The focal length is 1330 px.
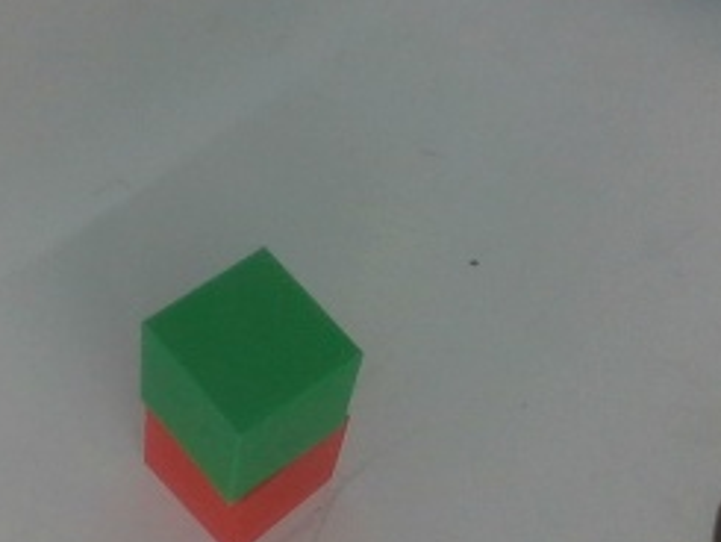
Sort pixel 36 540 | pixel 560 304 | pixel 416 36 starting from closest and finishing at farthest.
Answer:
pixel 36 540 < pixel 560 304 < pixel 416 36

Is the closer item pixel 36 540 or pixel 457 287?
pixel 36 540

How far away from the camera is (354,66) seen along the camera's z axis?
0.631 meters

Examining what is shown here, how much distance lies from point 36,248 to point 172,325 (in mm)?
185

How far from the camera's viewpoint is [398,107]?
24.34 inches

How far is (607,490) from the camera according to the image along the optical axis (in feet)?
1.680

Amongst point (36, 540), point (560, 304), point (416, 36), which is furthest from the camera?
point (416, 36)

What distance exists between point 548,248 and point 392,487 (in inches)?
5.29

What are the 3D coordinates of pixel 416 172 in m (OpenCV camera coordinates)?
(0.025, -0.044, 0.596)

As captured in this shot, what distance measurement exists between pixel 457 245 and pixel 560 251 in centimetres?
4.4

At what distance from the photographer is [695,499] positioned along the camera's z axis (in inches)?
20.20

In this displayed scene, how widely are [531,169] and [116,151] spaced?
0.186 metres

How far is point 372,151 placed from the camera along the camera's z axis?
60.1 centimetres

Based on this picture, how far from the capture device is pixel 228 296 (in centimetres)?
39.9

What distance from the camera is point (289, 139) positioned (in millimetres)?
601

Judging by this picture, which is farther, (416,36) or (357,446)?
(416,36)

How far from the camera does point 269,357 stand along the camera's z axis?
0.391 meters

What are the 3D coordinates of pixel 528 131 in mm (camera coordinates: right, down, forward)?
(77, -64, 615)

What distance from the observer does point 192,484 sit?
45.8 cm

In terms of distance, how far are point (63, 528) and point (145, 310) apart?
0.327 feet

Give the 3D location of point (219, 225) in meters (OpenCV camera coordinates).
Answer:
(-0.061, -0.020, 0.571)

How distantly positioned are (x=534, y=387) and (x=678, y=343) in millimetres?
65
